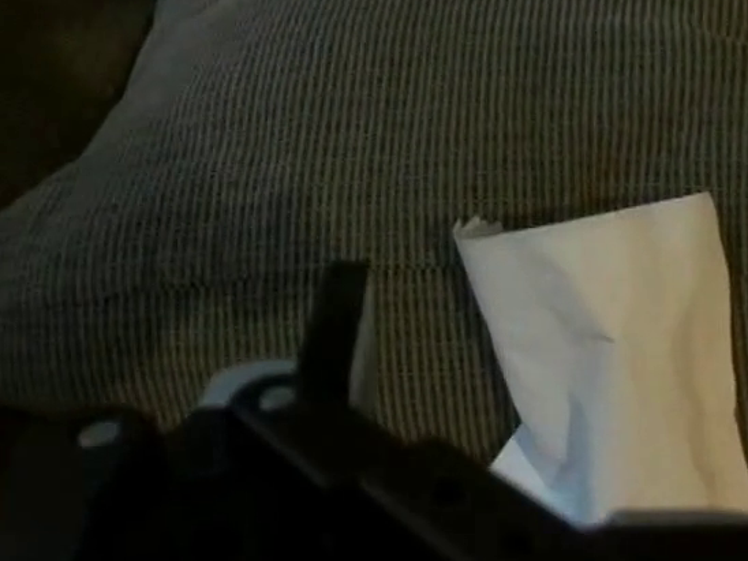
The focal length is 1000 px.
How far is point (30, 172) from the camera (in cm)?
63.1
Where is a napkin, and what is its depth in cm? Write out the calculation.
Location: (609, 337)
Opposite edges: (503, 379), (731, 352)
Span in pixels = √((731 − 503)² + (379 − 352)²) = 230 px
Physical span ≈ 10.8 cm
Depth = focal length × physical span ÷ span in pixels = 1000 × 10.8 ÷ 230 = 47.0 cm
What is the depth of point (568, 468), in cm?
46.1
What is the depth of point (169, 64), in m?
0.607
